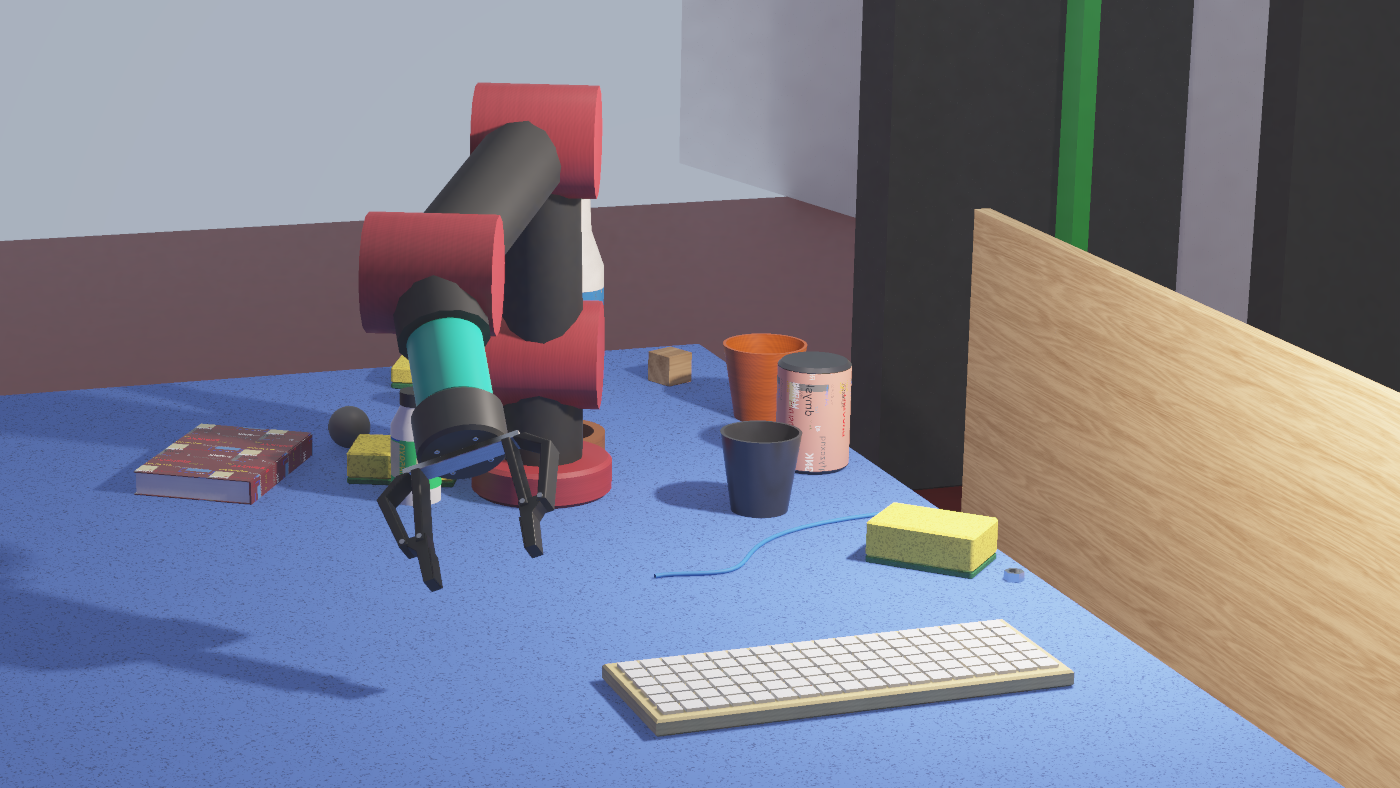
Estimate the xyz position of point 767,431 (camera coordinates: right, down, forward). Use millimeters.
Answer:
(65, 36, 2806)

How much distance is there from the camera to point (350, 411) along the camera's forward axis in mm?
2947

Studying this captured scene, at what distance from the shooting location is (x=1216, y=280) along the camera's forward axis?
6.477 m

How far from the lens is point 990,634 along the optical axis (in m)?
2.418

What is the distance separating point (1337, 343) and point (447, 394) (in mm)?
2121

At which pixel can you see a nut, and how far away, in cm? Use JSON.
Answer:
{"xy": [1014, 575], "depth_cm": 259.6}

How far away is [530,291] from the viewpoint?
272.6 cm

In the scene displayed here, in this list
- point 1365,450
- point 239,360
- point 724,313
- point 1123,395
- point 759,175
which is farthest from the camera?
point 759,175

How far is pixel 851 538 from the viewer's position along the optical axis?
2.711 meters

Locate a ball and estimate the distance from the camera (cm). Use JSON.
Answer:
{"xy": [348, 425], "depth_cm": 294.0}

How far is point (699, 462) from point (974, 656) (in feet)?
2.065

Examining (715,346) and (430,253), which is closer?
(430,253)

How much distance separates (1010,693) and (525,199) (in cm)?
62.6

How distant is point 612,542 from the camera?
268.7cm

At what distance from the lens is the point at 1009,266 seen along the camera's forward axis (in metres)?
3.422

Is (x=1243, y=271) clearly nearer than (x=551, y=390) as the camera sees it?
No

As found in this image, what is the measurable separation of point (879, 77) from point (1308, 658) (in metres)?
2.405

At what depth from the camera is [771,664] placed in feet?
7.678

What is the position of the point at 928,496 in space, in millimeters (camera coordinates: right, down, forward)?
(412, 185, 5254)
